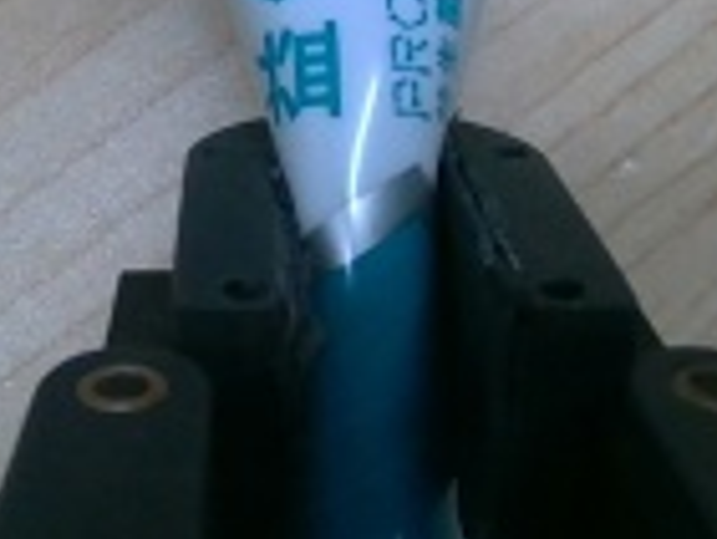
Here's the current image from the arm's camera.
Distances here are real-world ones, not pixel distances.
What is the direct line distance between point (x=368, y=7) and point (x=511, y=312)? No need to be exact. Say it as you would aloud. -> one inch
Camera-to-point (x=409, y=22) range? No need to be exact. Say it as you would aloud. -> three inches
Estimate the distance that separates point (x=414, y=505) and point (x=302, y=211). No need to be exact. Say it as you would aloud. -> one inch
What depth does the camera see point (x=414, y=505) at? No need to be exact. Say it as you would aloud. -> three inches
